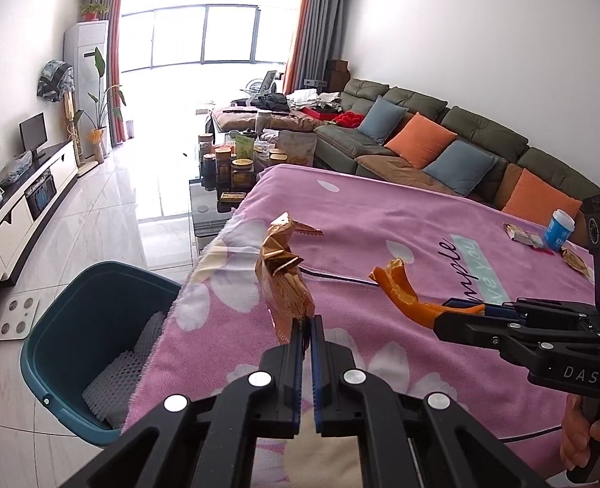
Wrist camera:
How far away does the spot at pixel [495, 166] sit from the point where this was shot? 1295 mm
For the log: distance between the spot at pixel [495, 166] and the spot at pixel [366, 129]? 1173 mm
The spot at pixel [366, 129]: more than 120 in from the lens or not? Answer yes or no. No
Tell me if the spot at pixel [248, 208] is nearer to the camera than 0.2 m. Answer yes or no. No
